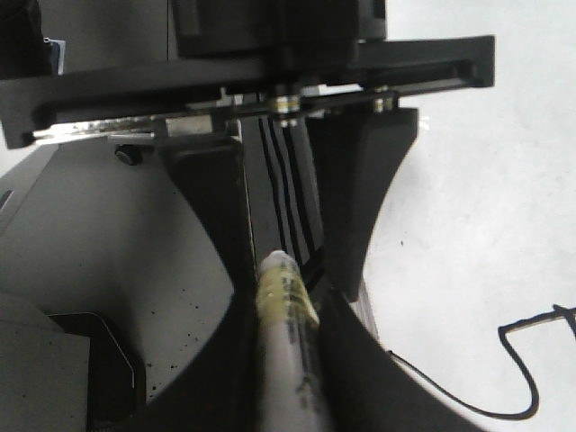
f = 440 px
Answer this for the image: pixel (x=299, y=403) closer to the camera than pixel (x=545, y=126)? Yes or no?
yes
Is distance camera to pixel (x=504, y=280) smaller than 30 cm? Yes or no?
yes
What depth would a depth sensor at the camera report for pixel (x=320, y=67)?
12.8 cm
Figure out whether pixel (x=192, y=245) or pixel (x=440, y=113) is nearer the camera.
pixel (x=440, y=113)
Give an estimate of the distance between pixel (x=320, y=67) and pixel (x=545, y=126).
17.7 cm
need distance pixel (x=504, y=280) to pixel (x=440, y=113)
11.2 cm
